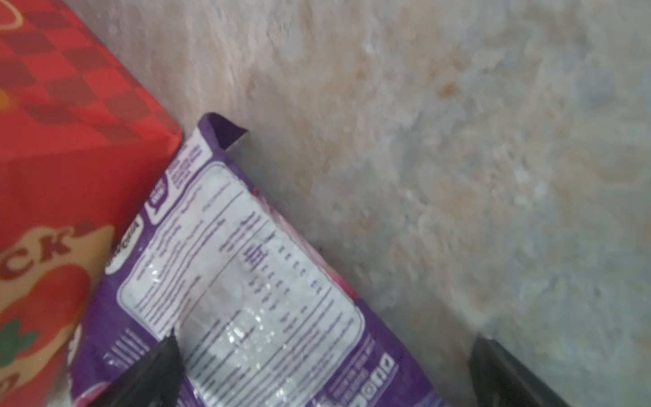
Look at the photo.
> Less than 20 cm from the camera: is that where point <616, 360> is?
yes
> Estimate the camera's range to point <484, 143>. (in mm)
around 87 mm
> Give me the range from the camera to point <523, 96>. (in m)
around 0.081 m
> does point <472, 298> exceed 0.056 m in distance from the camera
yes
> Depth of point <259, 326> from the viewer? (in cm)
around 8.4 cm
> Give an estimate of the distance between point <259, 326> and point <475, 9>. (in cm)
around 10.0 cm
